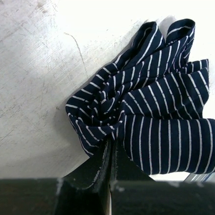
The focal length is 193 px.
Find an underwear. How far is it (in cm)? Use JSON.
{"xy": [160, 103], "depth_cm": 14.2}
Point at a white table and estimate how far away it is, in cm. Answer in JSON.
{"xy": [14, 73], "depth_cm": 9.5}
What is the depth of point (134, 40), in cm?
12.8
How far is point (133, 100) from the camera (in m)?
0.136
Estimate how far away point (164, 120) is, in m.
0.140
